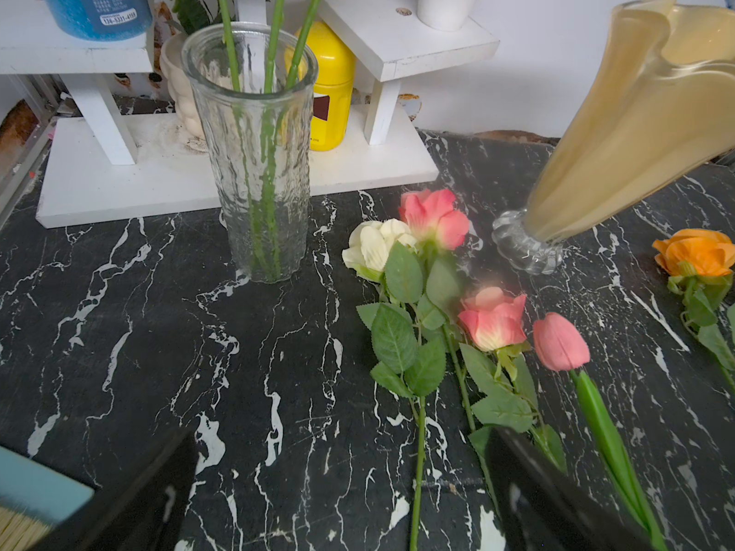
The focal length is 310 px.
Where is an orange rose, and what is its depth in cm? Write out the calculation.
Position in the image: (704, 247)
Edges: (696, 274), (697, 229)
Size in the image = √((697 - 696)² + (274 - 229)²) = 45 px
Real size ≈ 5.3 cm
Depth = focal length × real size / size in the image = 310 × 5.3 / 45 = 36.5 cm
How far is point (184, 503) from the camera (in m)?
0.084
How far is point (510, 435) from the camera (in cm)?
9.1
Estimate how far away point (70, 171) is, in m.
0.339
